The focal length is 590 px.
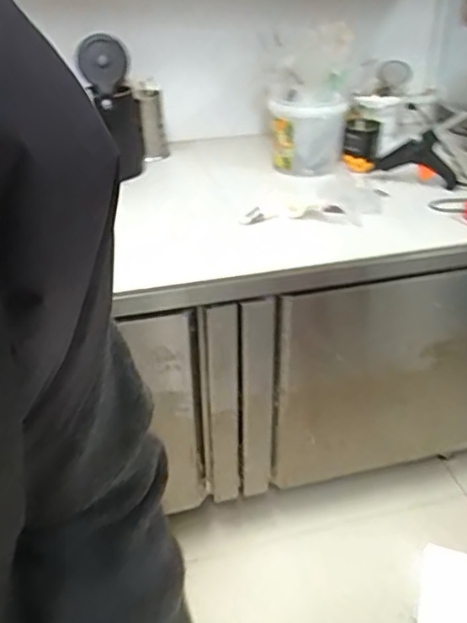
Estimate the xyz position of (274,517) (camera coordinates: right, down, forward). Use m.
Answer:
(0.108, 0.534, 1.585)

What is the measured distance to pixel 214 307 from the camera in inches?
45.21

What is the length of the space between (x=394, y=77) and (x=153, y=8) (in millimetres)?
907

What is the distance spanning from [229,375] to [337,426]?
354mm

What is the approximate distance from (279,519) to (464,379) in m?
0.599

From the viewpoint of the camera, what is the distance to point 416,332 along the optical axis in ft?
4.391

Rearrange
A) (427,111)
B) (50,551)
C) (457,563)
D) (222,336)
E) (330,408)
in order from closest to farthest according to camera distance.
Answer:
(50,551)
(457,563)
(222,336)
(330,408)
(427,111)

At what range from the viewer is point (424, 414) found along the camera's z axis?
157.4 centimetres

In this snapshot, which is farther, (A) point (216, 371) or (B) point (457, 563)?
(A) point (216, 371)

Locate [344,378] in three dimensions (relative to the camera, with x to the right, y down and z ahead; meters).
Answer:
(0.262, 0.156, 1.408)

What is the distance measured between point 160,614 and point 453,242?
44.37 inches

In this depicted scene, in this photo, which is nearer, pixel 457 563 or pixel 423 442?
pixel 457 563

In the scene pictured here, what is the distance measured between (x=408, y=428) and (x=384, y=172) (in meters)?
0.668

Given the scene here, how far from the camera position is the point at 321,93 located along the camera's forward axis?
1.430m

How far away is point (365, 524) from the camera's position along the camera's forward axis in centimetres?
153.8

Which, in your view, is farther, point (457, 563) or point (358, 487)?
point (358, 487)

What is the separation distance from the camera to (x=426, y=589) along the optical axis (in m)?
0.644

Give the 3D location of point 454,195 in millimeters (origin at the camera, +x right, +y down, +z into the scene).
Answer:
(532, -278, 1405)

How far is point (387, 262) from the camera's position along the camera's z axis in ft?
3.796

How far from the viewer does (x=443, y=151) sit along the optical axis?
170.2cm

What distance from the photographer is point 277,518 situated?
158.2 centimetres

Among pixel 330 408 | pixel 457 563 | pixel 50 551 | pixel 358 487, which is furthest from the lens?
pixel 358 487

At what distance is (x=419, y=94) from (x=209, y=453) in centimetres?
127.0
